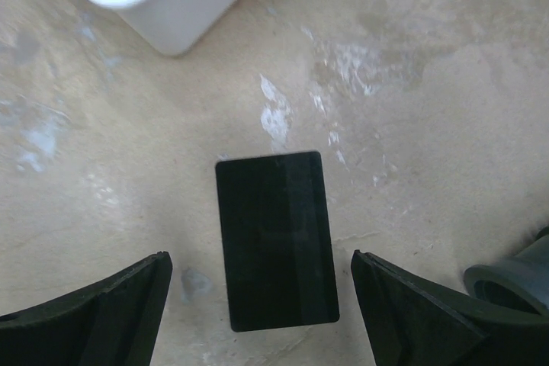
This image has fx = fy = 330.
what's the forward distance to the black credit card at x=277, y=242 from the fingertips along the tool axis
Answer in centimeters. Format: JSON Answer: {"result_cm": 1.1}
